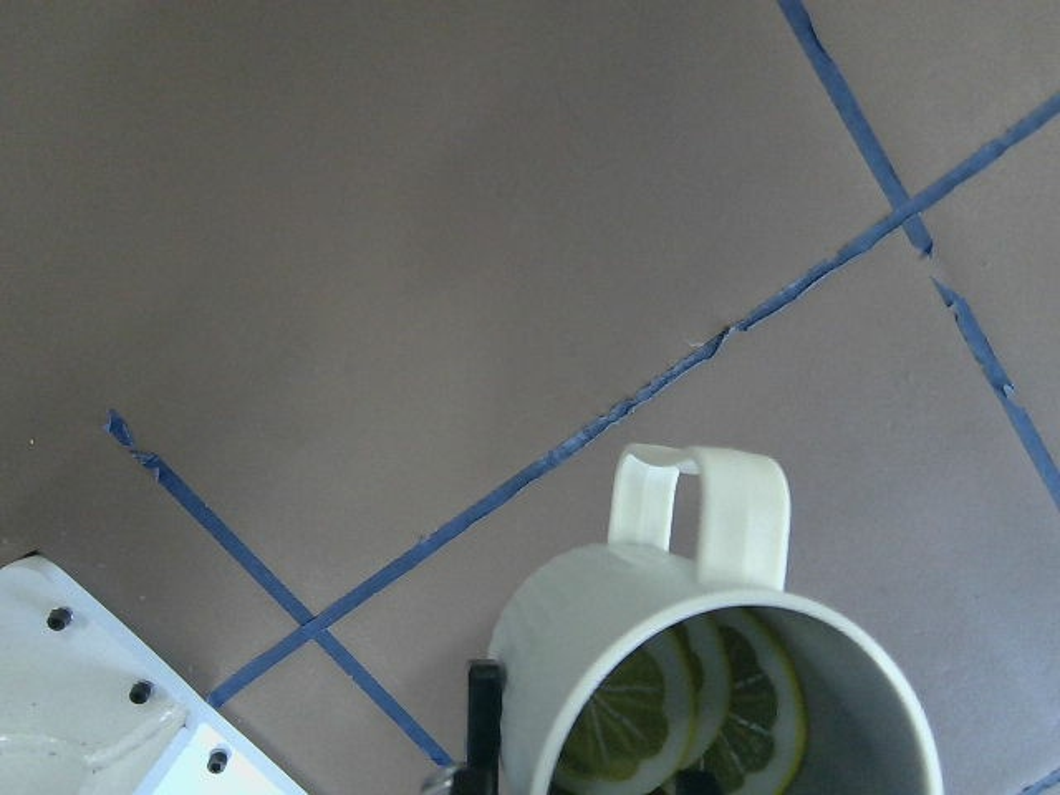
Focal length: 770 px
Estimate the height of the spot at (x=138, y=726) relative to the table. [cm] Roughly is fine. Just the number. 2
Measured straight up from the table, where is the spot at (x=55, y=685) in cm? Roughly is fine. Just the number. 2
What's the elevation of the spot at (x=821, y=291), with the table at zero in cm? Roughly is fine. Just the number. 0
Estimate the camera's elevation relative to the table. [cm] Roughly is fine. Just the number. 40
